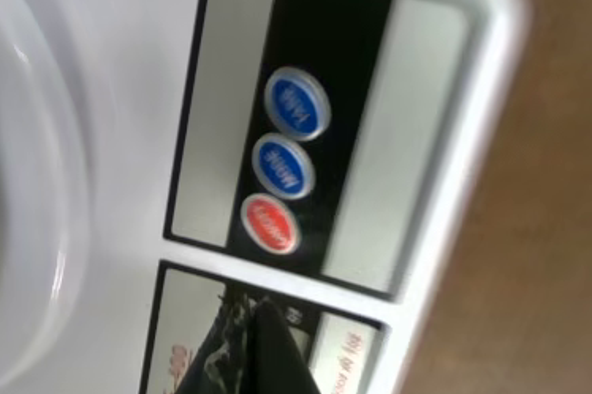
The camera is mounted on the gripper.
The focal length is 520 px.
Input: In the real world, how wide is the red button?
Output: 1.1 cm
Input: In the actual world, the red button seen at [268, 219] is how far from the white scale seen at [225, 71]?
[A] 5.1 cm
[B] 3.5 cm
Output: [B]
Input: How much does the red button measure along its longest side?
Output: 1.6 cm
